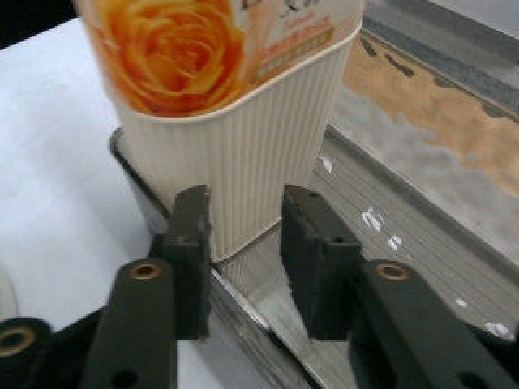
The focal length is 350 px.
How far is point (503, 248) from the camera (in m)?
0.197
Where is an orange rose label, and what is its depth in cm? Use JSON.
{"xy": [188, 52], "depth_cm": 8.9}
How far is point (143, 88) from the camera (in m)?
0.097
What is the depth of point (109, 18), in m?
0.083
